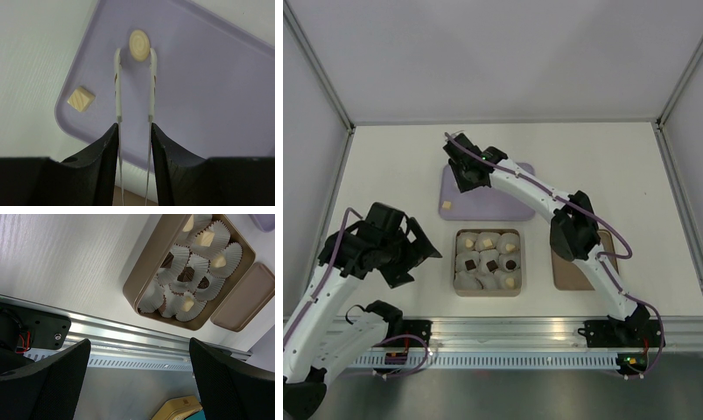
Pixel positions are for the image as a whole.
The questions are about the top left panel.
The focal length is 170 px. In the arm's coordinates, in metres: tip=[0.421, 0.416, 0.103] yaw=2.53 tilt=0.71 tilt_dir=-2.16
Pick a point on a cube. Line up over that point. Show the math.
Cube: at (80, 98)
Going straight down, the gripper lands at: (135, 109)
Error right in the image ≈ -0.071 m
Error up in the image ≈ 0.016 m
Image right, in the arm's axes = (cos(yaw), sin(yaw)) = (cos(2.53), sin(2.53)) = (-0.819, 0.574)
Image up, in the arm's axes = (-sin(yaw), cos(yaw)) = (-0.574, -0.819)
Move = error right × image right + error up × image up = -0.071 × (-0.819, 0.574) + 0.016 × (-0.574, -0.819) = (0.049, -0.054) m
Target = tip + move = (0.421, 0.416) + (0.049, -0.054) = (0.470, 0.362) m
Length of the move = √(0.049² + (-0.054)²) = 0.073 m
Lined up to begin with (within 0.02 m)? 0.073 ≥ 0.02, so no
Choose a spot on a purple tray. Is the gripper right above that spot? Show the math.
Purple tray: at (206, 85)
Going straight down, the gripper lands at: (135, 109)
Error right in the image ≈ 0.095 m
Error up in the image ≈ 0.031 m
Image right, in the arm's axes = (cos(yaw), sin(yaw)) = (cos(2.53), sin(2.53)) = (-0.819, 0.574)
Image up, in the arm's axes = (-sin(yaw), cos(yaw)) = (-0.574, -0.819)
Move = error right × image right + error up × image up = 0.095 × (-0.819, 0.574) + 0.031 × (-0.574, -0.819) = (-0.096, 0.029) m
Target = tip + move = (0.421, 0.416) + (-0.096, 0.029) = (0.325, 0.445) m
Length of the move = √((-0.096)² + 0.029²) = 0.100 m
Lined up (within 0.02 m)? 0.100 ≥ 0.02, so no
